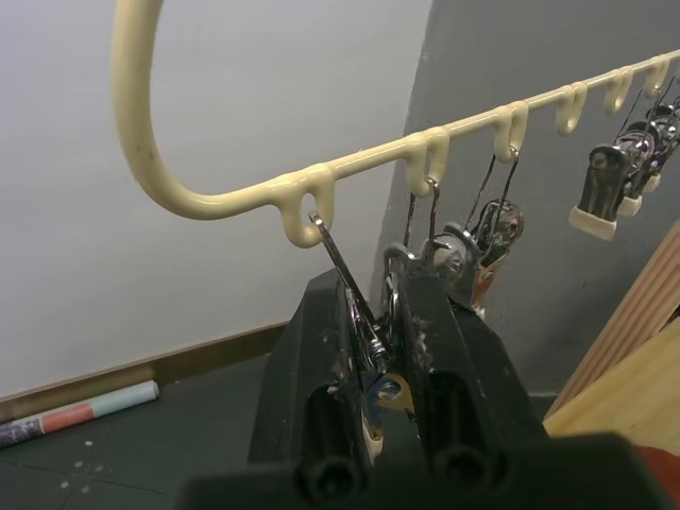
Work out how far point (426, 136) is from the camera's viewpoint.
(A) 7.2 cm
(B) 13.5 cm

(B) 13.5 cm

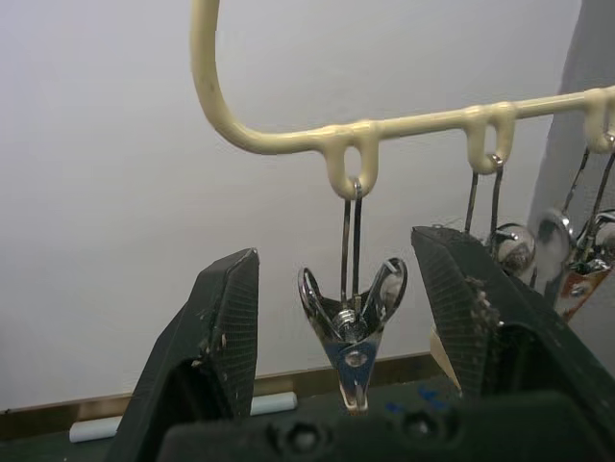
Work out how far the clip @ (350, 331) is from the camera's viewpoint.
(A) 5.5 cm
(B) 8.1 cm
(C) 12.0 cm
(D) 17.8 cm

(C) 12.0 cm

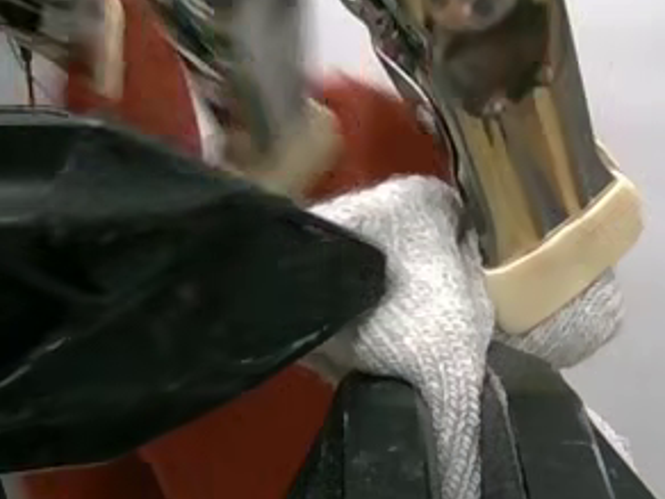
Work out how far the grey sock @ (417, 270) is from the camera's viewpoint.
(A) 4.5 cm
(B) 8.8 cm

(B) 8.8 cm

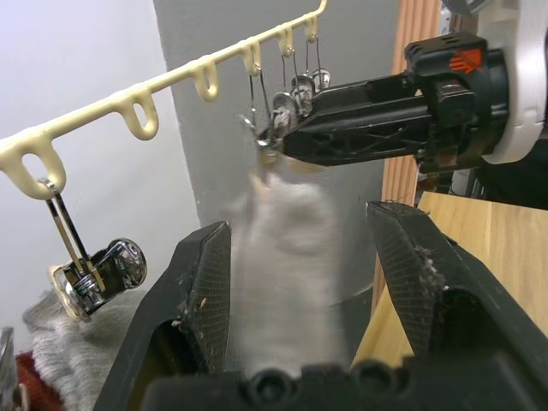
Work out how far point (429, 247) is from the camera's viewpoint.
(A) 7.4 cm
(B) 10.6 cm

(A) 7.4 cm

